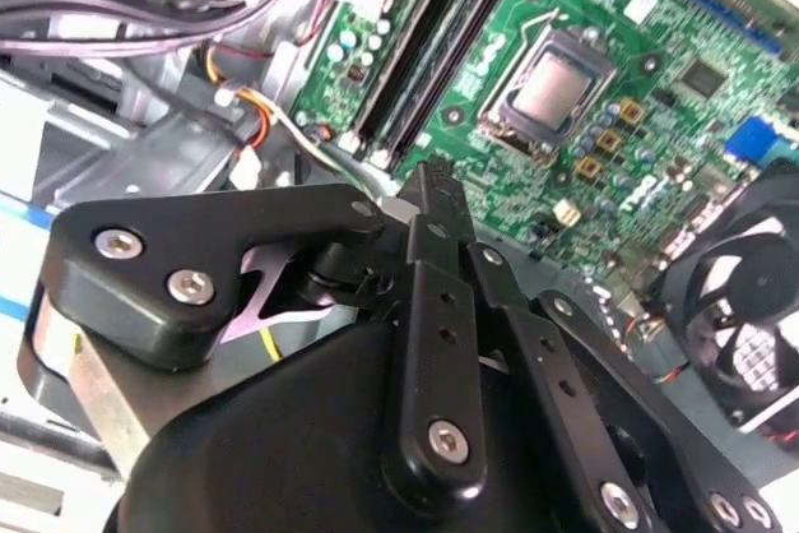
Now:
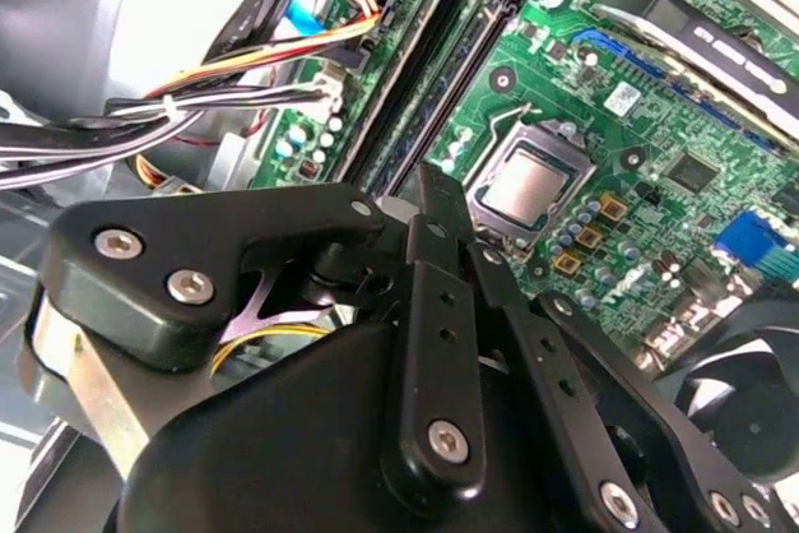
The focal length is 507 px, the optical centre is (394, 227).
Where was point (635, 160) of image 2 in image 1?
[651, 65]
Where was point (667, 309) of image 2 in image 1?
[679, 216]
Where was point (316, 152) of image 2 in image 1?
[364, 55]
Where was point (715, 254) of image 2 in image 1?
[724, 158]
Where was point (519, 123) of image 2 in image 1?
[547, 27]
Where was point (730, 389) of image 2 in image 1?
[740, 259]
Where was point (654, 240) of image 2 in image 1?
[668, 146]
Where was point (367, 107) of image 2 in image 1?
[412, 14]
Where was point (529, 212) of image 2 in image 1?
[555, 115]
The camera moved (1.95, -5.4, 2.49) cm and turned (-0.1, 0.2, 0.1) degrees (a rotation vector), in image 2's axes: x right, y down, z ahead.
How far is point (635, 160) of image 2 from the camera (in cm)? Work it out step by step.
Same point in image 1: (651, 65)
Lens distortion: small
Corrected for the turn = (651, 65) rotated by (0.1, -0.2, -0.1) degrees = (649, 64)
Shift in y = 64 - 160 = -96 px
Pixels from centre = 64 - 227 = -163 px
Depth = (focal length * move down - pixels from centre * move ahead) / shift = (507 * (-5.4) - (-163) * 2.49) / (-96) = (-2737.8 - (-405.87)) / (-96) = -2331.93 / (-96) = 24.3 cm
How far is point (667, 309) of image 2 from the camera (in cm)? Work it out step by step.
Same point in image 1: (679, 216)
Lens distortion: small
Corrected for the turn = (679, 216) rotated by (0.1, -0.2, -0.1) degrees = (677, 215)
Shift in y = 215 - 309 = -94 px
Pixels from centre = 215 - 227 = -12 px
Depth = (focal length * move down - pixels from centre * move ahead) / shift = (507 * (-5.4) - (-12) * 2.49) / (-94) = (-2737.8 - (-29.88)) / (-94) = -2707.92 / (-94) = 28.8 cm
